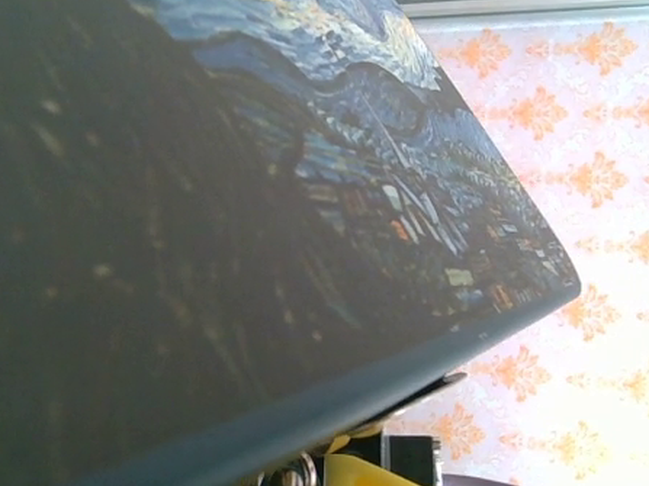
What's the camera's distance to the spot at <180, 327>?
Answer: Looks like 5.9 cm.
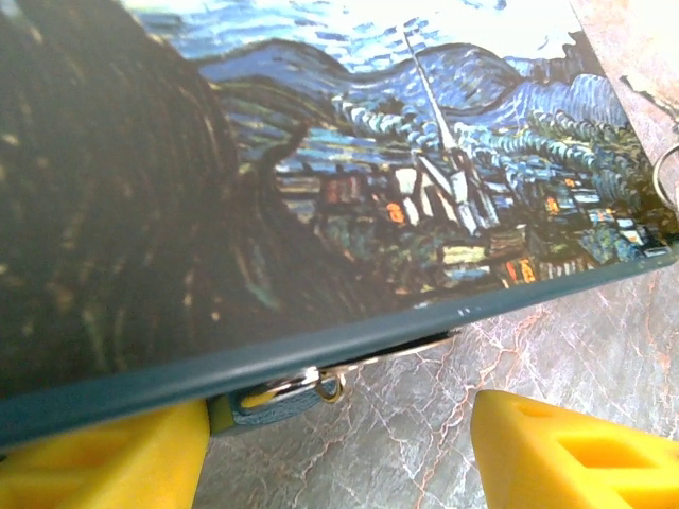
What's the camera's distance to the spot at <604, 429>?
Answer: Looks like 7.1 cm.
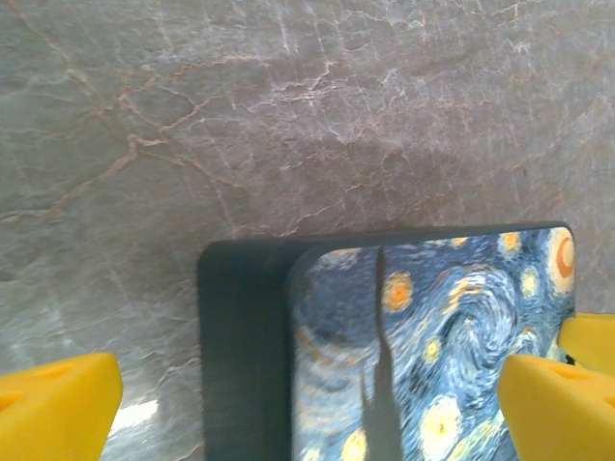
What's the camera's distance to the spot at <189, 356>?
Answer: Looks like 15.5 cm.
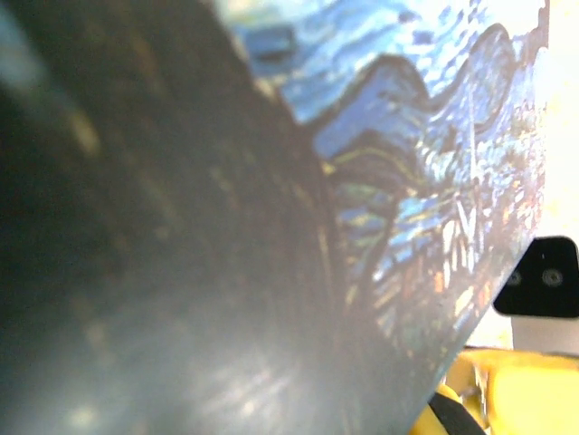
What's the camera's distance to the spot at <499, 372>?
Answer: Looks like 11.3 cm.
